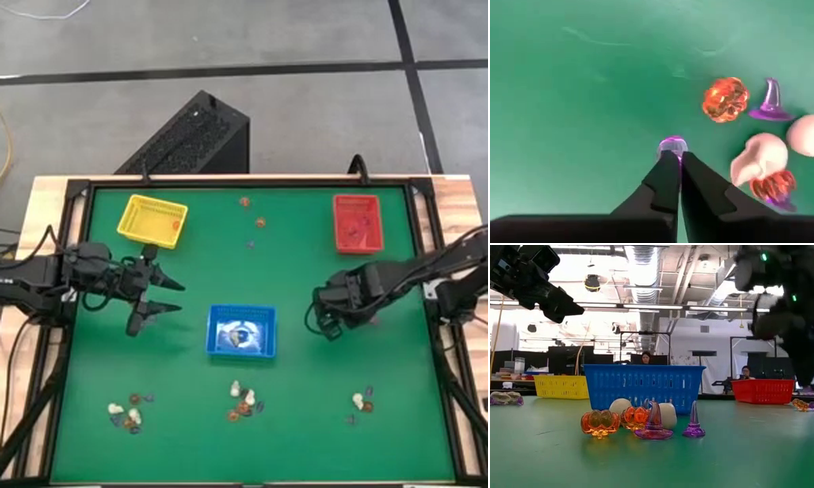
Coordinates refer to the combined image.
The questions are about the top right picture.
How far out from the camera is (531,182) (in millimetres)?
147

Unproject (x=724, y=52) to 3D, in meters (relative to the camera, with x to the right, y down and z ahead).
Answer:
(0.035, -0.034, 0.122)

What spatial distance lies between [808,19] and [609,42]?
9.5 centimetres

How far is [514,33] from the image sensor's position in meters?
0.12

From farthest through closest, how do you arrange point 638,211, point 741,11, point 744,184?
point 744,184 > point 741,11 > point 638,211

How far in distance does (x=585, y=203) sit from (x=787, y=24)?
0.471ft

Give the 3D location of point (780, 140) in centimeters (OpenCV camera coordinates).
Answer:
(6.5, 1.0, 12.7)

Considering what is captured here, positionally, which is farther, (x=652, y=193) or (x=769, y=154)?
(x=769, y=154)

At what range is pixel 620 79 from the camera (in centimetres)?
12.8

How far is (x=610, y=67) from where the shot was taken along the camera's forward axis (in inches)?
4.97

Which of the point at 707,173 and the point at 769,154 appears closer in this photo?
the point at 707,173

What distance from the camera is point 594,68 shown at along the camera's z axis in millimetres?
127

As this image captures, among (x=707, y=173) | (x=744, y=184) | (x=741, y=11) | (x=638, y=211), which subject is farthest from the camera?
(x=744, y=184)

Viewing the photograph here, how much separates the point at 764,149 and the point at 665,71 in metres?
0.06

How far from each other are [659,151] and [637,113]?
0.02 m

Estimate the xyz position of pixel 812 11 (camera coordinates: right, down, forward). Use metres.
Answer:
(0.074, -0.051, 0.115)

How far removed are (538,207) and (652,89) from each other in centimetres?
9.9

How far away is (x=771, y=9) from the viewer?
116 millimetres

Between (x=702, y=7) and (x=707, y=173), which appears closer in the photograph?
(x=707, y=173)

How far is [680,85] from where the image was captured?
12.8 centimetres

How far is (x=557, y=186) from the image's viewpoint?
147 mm

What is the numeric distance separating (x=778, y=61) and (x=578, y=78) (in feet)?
0.33

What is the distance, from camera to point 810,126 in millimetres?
124
